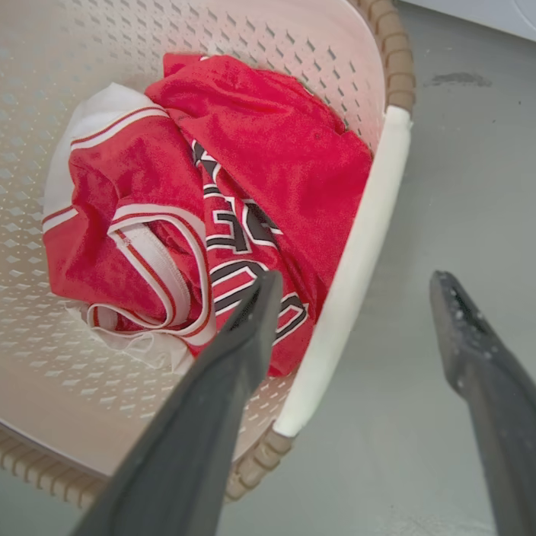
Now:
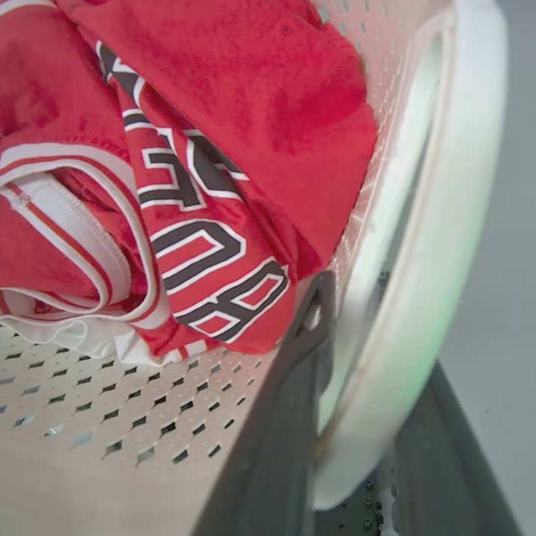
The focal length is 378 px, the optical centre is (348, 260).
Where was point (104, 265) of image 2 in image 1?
moved
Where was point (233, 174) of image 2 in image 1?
moved
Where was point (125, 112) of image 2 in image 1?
moved
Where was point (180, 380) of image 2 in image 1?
out of view
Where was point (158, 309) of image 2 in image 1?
moved
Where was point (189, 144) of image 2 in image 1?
moved
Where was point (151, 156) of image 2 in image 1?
moved
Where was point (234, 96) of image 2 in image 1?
moved
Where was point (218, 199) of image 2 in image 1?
moved
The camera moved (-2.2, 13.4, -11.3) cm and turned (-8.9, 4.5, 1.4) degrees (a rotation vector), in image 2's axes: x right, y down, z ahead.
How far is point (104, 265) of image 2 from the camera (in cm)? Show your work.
Match in image 1: it moved, so can't triangulate
Estimated depth ≈ 18.5 cm
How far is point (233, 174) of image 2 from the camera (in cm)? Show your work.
Match in image 1: it moved, so can't triangulate
Estimated depth ≈ 17.2 cm
